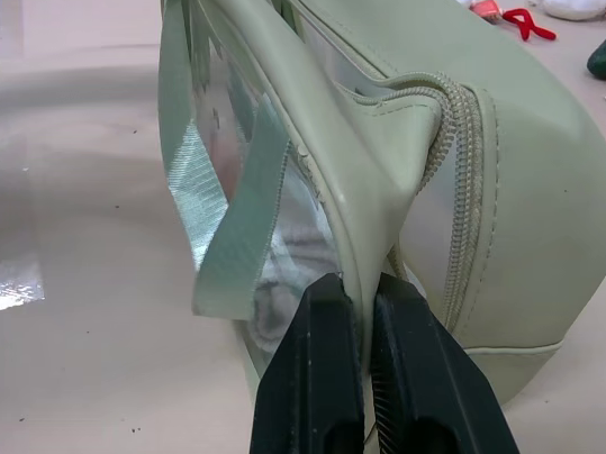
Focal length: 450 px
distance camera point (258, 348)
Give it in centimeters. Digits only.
21.3

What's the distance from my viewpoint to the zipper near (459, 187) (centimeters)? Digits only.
9.2

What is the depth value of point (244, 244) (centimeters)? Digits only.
13.0

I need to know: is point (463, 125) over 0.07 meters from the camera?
Yes

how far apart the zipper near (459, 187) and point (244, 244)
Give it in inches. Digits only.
2.5

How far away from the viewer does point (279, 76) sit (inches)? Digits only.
3.8

